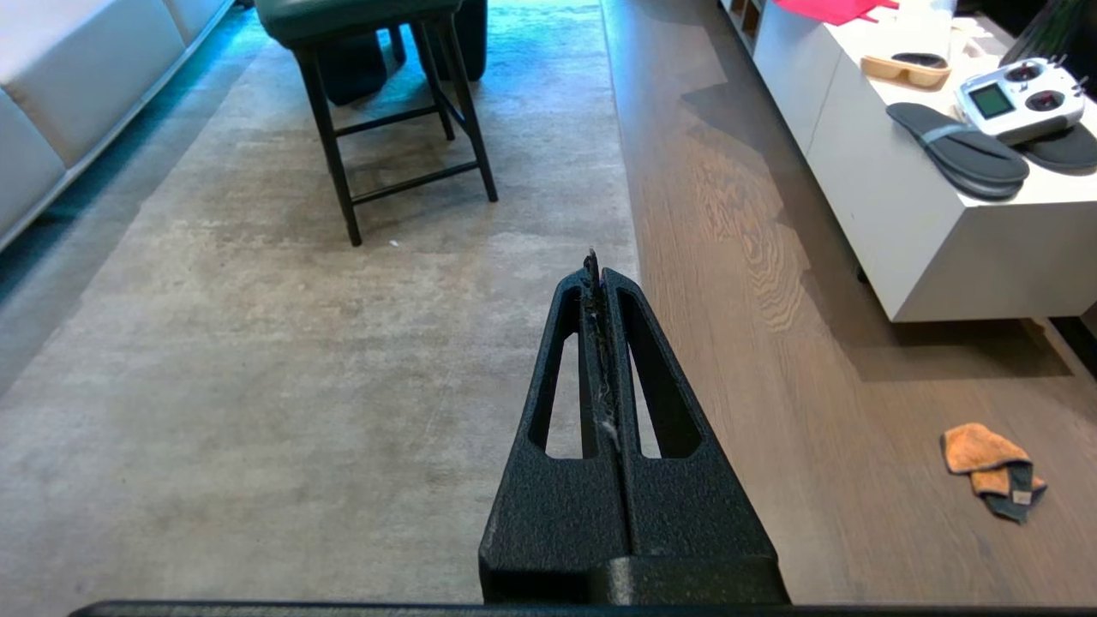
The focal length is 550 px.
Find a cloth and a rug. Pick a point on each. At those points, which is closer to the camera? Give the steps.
Cloth: at (984, 457), depth: about 99.4 cm
Rug: at (264, 378), depth: about 122.6 cm
Compare the depths: 99.4 < 122.6
Closer: cloth
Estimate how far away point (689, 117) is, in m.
1.82
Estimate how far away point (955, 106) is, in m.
1.05
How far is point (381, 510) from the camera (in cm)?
102.6
